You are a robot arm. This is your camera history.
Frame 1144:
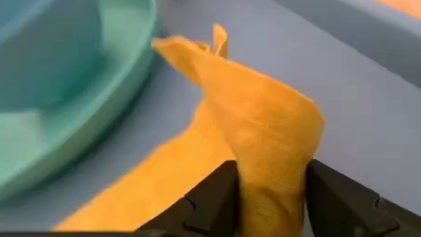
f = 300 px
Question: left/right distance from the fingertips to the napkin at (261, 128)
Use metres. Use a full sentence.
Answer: Taken left-right from the claw, the napkin at (261, 128) is located 0.004 metres to the left.

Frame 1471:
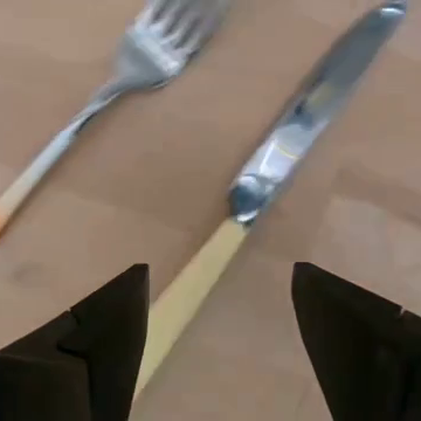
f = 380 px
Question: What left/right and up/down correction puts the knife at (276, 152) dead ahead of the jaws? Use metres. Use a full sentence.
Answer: Pointing the fingers straight at the knife at (276, 152) calls for a shift of 0.027 metres to the right and 0.025 metres up.

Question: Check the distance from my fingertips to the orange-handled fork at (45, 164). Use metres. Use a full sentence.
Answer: From the fingertips, the distance to the orange-handled fork at (45, 164) comes to 0.088 metres.

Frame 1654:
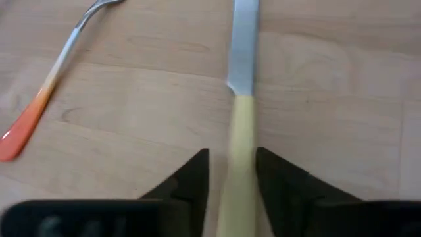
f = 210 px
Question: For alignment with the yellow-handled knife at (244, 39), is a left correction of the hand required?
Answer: no

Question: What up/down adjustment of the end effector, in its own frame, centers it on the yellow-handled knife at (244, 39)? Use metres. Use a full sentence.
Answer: From the hand camera's perspective, the yellow-handled knife at (244, 39) is offset from the gripper centerline by 0.056 metres up.

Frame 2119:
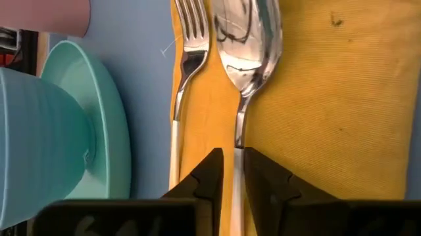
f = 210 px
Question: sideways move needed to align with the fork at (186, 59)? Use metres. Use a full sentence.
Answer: Laterally, the fork at (186, 59) lies away from the gripper tips by 0.026 metres to the left.

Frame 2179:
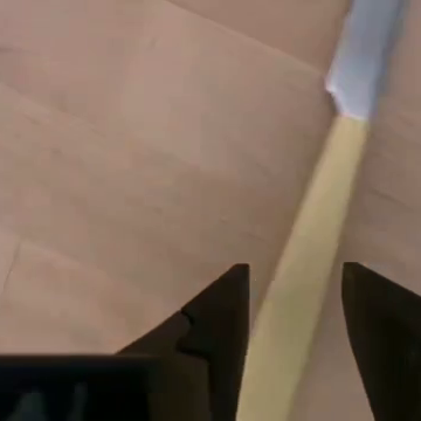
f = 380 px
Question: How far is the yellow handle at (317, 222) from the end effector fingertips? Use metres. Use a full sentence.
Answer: The yellow handle at (317, 222) lies roughly 0.028 metres from the fingertips.

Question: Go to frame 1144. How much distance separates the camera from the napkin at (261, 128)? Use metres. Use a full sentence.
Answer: The distance between the camera and the napkin at (261, 128) comes out to 0.092 metres.

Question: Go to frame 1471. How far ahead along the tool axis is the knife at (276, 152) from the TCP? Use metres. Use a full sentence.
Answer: Counting only the direction the gripper points, the knife at (276, 152) is ahead of the jaw tips by 0.056 metres.

